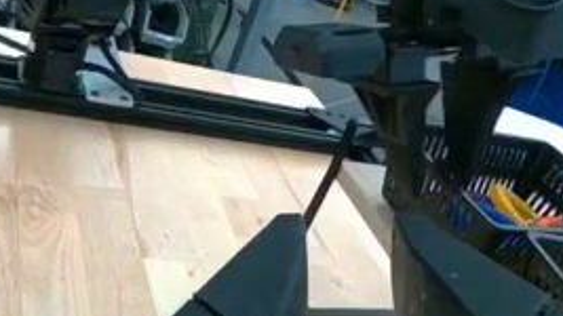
Q1. At what distance from the camera does pixel (228,159) appear?
A1. 73.3 cm

Q2. Which one is more in the foreground, pixel (367,57) or pixel (315,279)?
A2. pixel (367,57)

Q3. Where along the depth axis is pixel (220,184), counting from the camera?
A3. 68.1 cm

